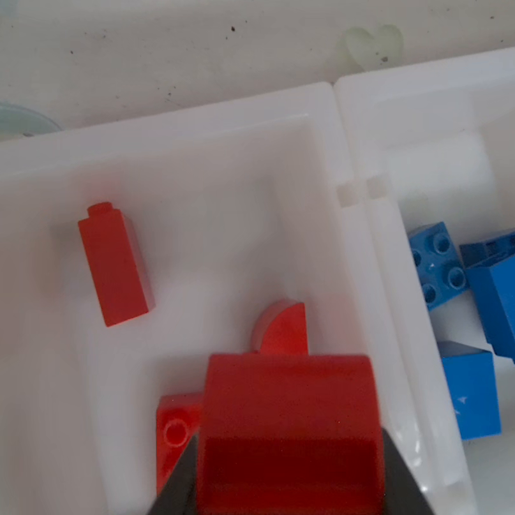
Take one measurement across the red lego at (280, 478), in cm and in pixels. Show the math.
Real size ~ 3.1 cm
Endpoints: (196, 478), (384, 478)
Apparent size = 384 - 196 = 188 px
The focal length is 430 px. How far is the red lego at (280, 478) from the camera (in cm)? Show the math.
Depth = focal length * real size / apparent size = 430 * 3.1 / 188 = 7.1 cm
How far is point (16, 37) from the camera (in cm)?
19.4
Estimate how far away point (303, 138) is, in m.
0.14
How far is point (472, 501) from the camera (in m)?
0.13
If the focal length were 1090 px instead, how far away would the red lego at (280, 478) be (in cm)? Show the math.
Depth = focal length * real size / apparent size = 1090 * 3.1 / 188 = 18.0 cm
